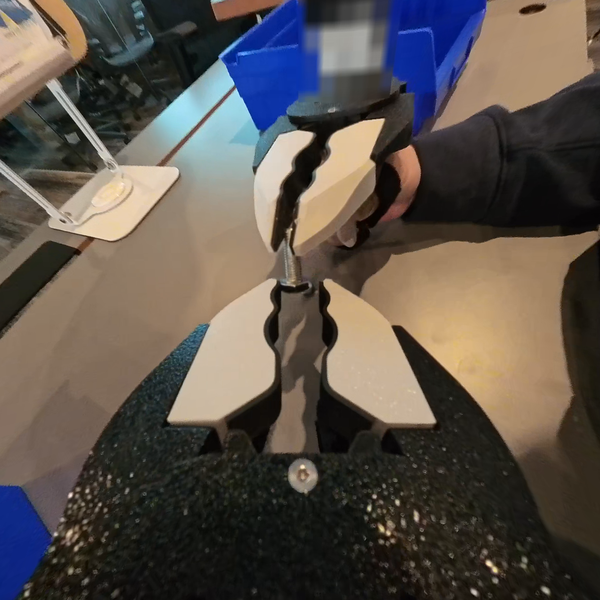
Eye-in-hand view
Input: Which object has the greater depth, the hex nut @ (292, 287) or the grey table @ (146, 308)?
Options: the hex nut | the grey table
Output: the grey table
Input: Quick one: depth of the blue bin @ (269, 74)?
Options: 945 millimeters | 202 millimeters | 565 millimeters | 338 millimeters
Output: 338 millimeters
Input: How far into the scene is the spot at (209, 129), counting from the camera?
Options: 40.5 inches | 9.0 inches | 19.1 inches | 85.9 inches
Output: 19.1 inches
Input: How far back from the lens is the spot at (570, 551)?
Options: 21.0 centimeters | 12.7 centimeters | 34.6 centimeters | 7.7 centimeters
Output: 12.7 centimeters
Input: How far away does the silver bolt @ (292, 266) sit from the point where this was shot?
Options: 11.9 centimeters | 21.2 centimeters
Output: 11.9 centimeters
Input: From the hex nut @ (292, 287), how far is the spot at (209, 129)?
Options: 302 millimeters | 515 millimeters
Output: 515 millimeters
